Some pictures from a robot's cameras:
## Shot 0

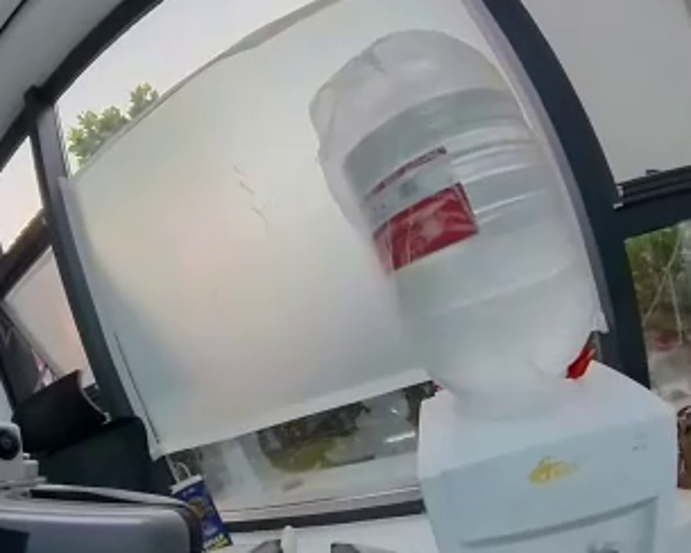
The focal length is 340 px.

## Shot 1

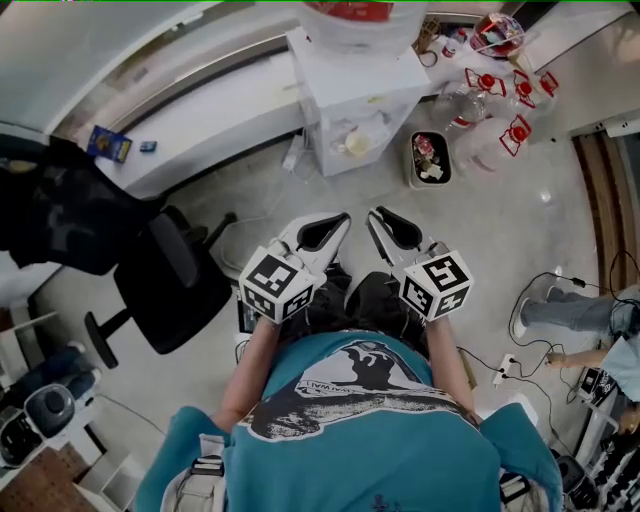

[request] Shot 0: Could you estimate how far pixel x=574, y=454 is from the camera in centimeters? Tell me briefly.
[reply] The depth is 28.5 centimetres.
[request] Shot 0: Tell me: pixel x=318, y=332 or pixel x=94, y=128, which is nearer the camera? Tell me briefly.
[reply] The nearer one is pixel x=318, y=332.
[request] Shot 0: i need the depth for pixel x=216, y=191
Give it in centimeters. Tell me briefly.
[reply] I'd say 109.0 centimetres.
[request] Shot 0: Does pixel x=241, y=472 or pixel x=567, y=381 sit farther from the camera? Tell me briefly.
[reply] The farther one is pixel x=241, y=472.
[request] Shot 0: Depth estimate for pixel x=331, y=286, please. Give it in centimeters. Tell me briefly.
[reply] Around 100.4 centimetres.
